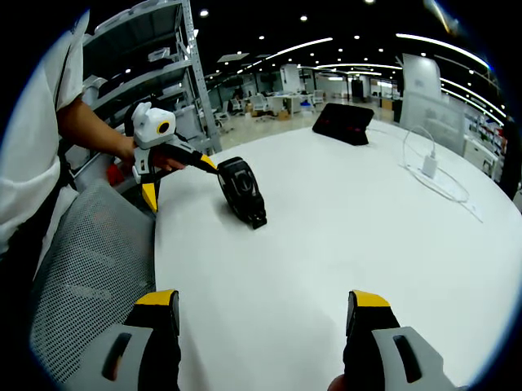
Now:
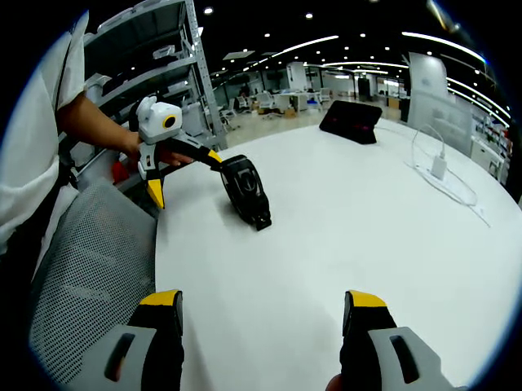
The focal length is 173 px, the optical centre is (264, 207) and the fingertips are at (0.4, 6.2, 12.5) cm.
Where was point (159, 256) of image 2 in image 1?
[158, 255]
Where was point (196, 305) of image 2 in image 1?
[193, 305]
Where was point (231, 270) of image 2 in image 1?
[228, 268]
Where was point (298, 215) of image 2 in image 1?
[294, 215]
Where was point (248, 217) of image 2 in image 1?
[244, 217]
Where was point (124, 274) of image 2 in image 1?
[124, 273]
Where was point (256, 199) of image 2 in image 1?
[252, 199]
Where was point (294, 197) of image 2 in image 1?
[289, 197]
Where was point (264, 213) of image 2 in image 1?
[259, 212]
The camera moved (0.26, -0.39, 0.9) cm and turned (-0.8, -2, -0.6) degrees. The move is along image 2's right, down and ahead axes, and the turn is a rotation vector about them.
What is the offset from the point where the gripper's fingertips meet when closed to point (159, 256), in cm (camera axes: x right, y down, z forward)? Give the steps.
Same point in image 1: (158, 255)
Lens distortion: too large to triangulate
Estimated depth ≈ 22.0 cm
Right of the camera ≈ -15.9 cm
Down from the camera ≈ 7.4 cm
From the fingertips = (right, down, depth) - fingertips = (-15.9, 7.4, 22.0) - (0.4, 6.2, 12.5) = (-16.3, 1.2, 9.5) cm
Would the fingertips close on that exact spot? no
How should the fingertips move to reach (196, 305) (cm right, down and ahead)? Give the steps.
Same point in image 1: (193, 305)
Lens distortion: too large to triangulate
Estimated depth ≈ 15.5 cm
Right of the camera ≈ -7.3 cm
Down from the camera ≈ 10.6 cm
From the fingertips = (right, down, depth) - fingertips = (-7.3, 10.6, 15.5) - (0.4, 6.2, 12.5) = (-7.7, 4.4, 3.0) cm
Would the fingertips close on that exact spot? no
